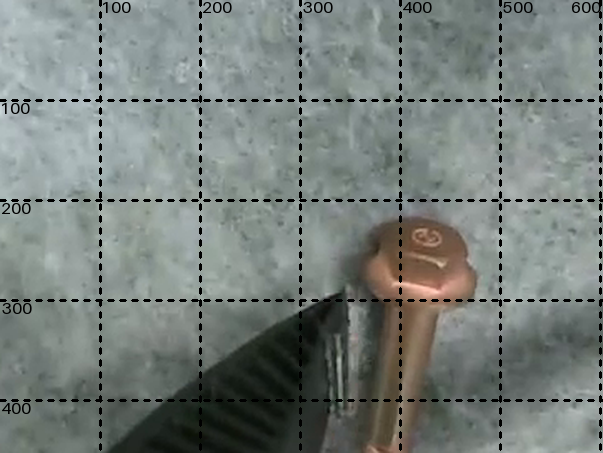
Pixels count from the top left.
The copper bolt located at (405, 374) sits 0.135 metres from the camera.
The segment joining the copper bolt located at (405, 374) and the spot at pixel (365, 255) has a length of 0.023 metres.
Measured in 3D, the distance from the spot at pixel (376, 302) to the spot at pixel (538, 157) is 0.042 metres.
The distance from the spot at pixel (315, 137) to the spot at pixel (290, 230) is 0.020 metres.
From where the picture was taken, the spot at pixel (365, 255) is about 0.143 metres away.
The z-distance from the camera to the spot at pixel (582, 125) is 0.124 metres.
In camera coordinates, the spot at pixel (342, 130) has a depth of 0.131 metres.
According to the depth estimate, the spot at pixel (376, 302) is 0.146 metres from the camera.
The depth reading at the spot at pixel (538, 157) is 0.128 metres.
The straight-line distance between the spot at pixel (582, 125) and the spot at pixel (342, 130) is 0.042 metres.
